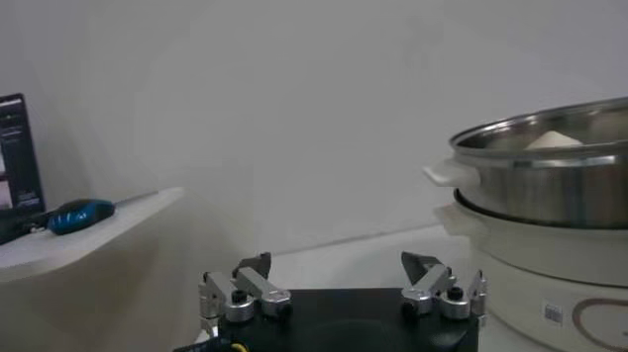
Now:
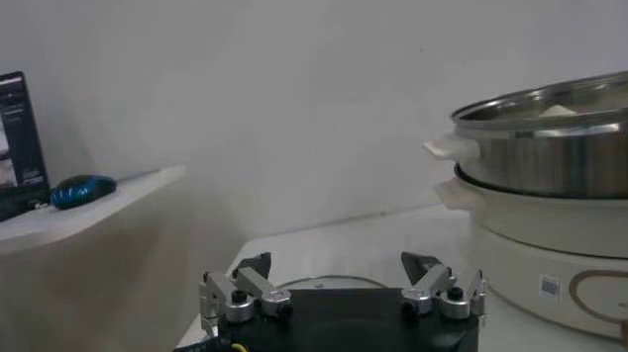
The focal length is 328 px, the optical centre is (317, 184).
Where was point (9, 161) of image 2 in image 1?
[5, 183]
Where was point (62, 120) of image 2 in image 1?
[61, 140]
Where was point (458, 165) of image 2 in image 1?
[457, 190]
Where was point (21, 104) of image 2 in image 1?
[19, 126]
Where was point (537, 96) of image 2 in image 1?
[532, 121]
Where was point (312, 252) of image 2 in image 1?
[311, 274]
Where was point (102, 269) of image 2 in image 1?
[96, 291]
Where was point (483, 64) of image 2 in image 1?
[478, 88]
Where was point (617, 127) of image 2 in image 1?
[614, 159]
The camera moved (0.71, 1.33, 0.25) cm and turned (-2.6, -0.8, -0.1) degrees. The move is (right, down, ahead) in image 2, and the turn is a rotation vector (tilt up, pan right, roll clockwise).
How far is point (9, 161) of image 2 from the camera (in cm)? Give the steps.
Same point in image 1: (5, 183)
Lens distortion: small
With the camera's turn undone = (5, 183) rotated by (2.6, 0.8, 0.1) degrees = (13, 168)
Disparity in y = 168 - 161 = 7 px, too small to triangulate
Depth by eye ≈ 64.6 cm
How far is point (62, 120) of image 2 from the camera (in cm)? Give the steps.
Same point in image 1: (61, 140)
Lens distortion: small
With the camera's turn undone = (61, 140) rotated by (2.6, 0.8, 0.1) degrees = (67, 125)
Disparity in x = 67 - 62 = 5 px, too small to triangulate
Depth by eye ≈ 74.4 cm
